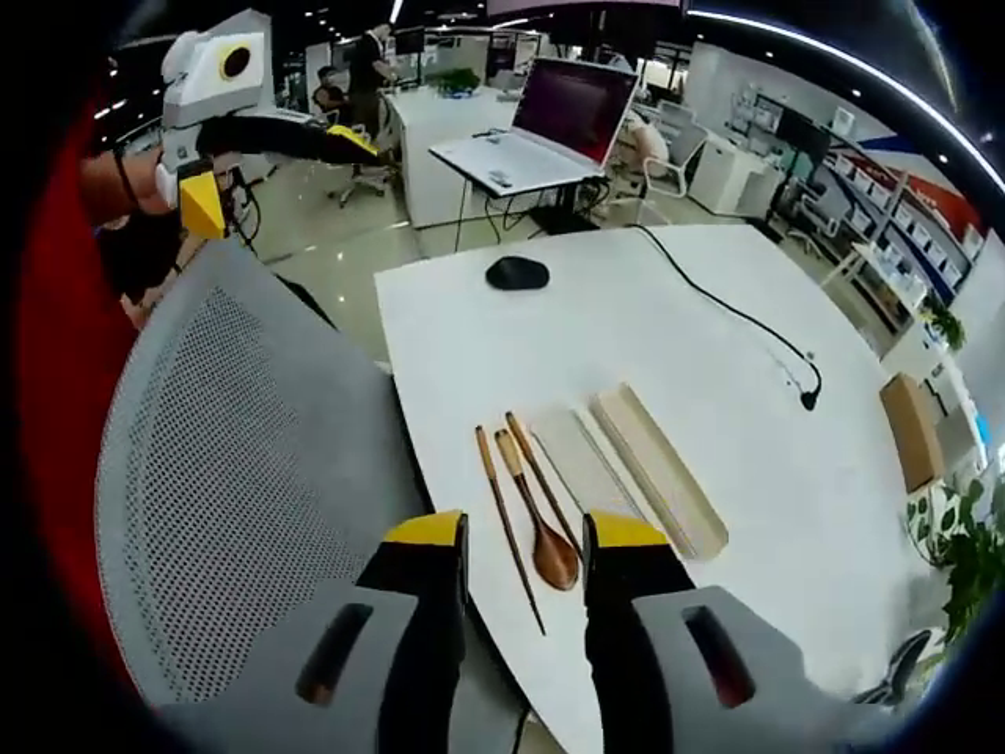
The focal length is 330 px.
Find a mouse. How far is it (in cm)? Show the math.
Location: (514, 274)
Edges: (486, 273), (548, 273)
Apparent size = 548 - 486 = 62 px
True size ≈ 10.0 cm
Distance from the camera = focal length · true size / apparent size = 330 · 10.0 / 62 = 53.2 cm
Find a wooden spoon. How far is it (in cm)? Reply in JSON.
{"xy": [556, 561], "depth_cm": 27.4}
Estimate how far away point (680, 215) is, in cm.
261.8
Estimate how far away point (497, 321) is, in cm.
46.7
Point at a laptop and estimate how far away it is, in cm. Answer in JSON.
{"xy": [556, 142], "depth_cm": 63.8}
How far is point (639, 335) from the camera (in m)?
0.475
